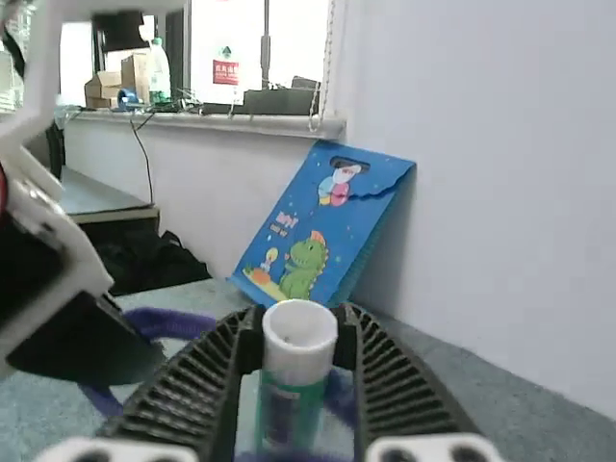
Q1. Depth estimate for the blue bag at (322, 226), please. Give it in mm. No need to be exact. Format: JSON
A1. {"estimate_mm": 594}

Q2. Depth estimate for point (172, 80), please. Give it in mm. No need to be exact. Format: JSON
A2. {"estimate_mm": 1316}

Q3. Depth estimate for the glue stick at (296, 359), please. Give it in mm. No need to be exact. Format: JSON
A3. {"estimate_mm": 111}

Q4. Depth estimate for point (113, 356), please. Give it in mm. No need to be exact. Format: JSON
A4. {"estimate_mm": 148}

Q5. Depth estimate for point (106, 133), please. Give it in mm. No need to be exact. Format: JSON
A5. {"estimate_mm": 1484}

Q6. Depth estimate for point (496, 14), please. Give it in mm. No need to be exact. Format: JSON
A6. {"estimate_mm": 464}

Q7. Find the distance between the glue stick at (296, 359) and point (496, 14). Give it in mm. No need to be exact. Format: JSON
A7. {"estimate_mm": 482}

